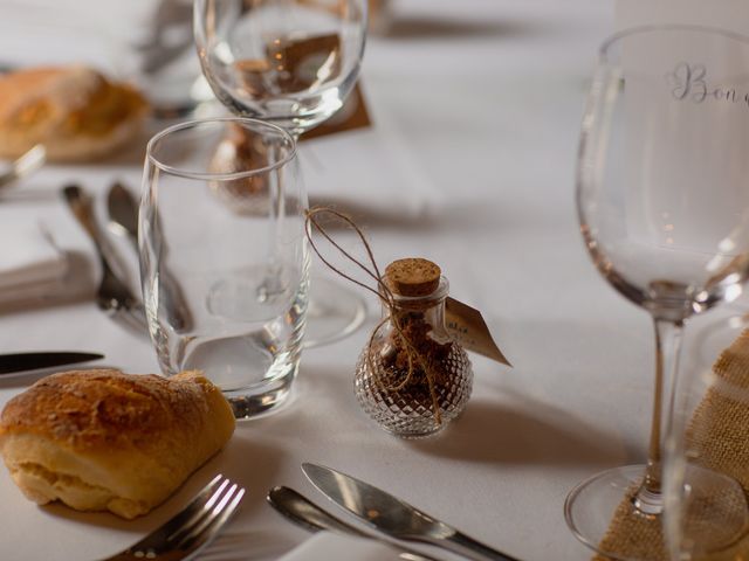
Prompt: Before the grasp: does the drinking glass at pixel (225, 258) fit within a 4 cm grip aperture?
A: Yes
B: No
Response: B

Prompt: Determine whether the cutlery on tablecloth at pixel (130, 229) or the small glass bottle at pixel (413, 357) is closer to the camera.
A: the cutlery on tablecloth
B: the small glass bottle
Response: B

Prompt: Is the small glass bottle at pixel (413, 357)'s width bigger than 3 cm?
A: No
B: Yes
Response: B

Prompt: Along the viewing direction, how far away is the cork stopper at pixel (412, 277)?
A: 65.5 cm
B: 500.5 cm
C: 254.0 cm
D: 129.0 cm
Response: A

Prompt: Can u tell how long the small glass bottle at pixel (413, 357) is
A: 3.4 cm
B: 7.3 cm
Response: B

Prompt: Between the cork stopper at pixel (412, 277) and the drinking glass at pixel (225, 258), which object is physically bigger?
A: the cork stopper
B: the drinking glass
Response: B

